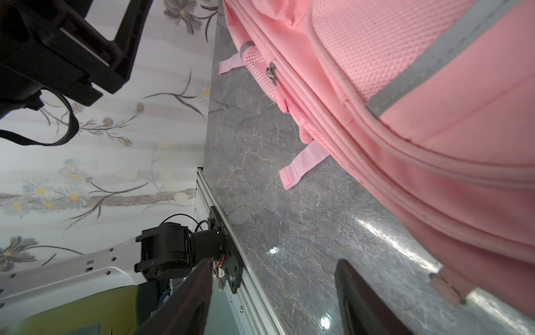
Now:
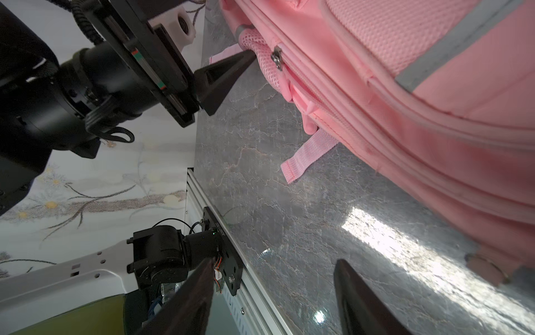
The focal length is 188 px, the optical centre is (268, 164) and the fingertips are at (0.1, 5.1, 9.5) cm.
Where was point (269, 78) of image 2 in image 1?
[265, 89]
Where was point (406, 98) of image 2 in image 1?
[374, 123]
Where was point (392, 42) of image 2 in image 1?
[365, 68]
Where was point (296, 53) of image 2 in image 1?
[288, 70]
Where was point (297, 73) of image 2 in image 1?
[288, 89]
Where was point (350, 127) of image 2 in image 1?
[333, 143]
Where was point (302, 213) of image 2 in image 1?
[297, 219]
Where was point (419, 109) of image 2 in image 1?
[384, 135]
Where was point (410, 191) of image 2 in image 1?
[387, 207]
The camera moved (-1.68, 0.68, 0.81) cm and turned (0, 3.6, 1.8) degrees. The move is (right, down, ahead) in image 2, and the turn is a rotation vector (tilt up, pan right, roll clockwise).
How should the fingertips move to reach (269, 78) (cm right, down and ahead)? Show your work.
In image 1: (265, 89)
Lens distortion: small
With the camera's turn undone = (265, 89) rotated by (0, -3.6, -1.8) degrees = (251, 89)
Disparity in x = 251 - 269 = -18 px
Pixels from centre = 251 - 268 = -17 px
Depth = (focal length * move right - pixels from centre * move ahead) / disparity = (188 * (-1.68) - (-17) * 0.81) / (-18) = (-315.84 - (-13.77)) / (-18) = -302.07 / (-18) = 16.8 cm
Right of the camera ~ 0.1 cm
Down from the camera ~ -7.2 cm
Offset = (right, down, depth) - fingertips = (0.1, -7.2, 16.8) - (0.1, 5.1, 9.5) = (0.0, -12.3, 7.3) cm
Between the fingers? no
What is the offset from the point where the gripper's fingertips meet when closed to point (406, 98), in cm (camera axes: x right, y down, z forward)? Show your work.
In image 1: (374, 123)
Lens distortion: small
With the camera's turn undone = (374, 123) rotated by (0, -3.6, -1.8) degrees = (358, 121)
Disparity in x = 358 - 406 = -48 px
Pixels from centre = 358 - 268 = 90 px
Depth = (focal length * move right - pixels from centre * move ahead) / disparity = (188 * (-1.68) - 90 * 0.81) / (-48) = (-315.84 - 72.9) / (-48) = -388.74 / (-48) = 8.1 cm
Right of the camera ~ 6.0 cm
Down from the camera ~ -2.7 cm
Offset = (right, down, depth) - fingertips = (6.0, -2.7, 8.1) - (0.1, 5.1, 9.5) = (5.9, -7.8, -1.4) cm
Between the fingers? no
